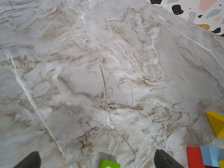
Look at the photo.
### Where does the yellow wedge at x=219, y=124 sit, left or right, with respect to the gripper?
right

### Ignoring left-right and up-down, how far ahead of the fingers along the gripper's axis is the yellow wedge at x=219, y=124? A rough figure will do.
0.14 metres

